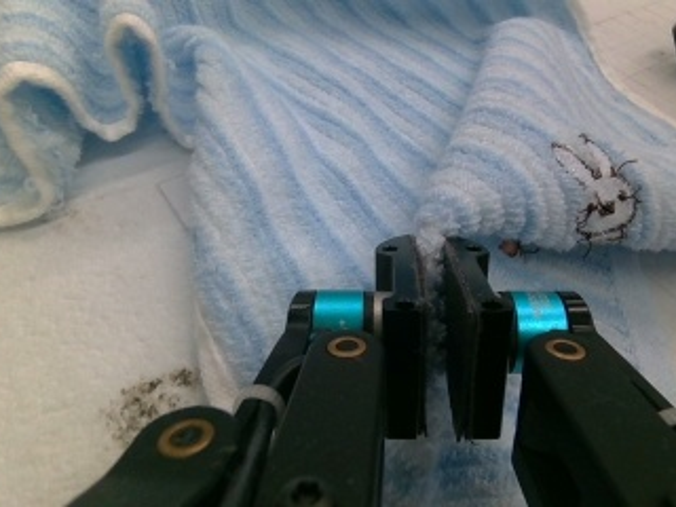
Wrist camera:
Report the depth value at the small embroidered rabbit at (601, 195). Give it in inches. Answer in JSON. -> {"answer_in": 5.2}
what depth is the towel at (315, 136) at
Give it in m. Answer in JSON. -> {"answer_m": 0.184}
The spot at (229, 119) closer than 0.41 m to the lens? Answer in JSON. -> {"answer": true}
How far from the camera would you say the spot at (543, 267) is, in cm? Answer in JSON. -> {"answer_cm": 14.9}
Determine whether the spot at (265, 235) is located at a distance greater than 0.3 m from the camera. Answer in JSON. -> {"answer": false}
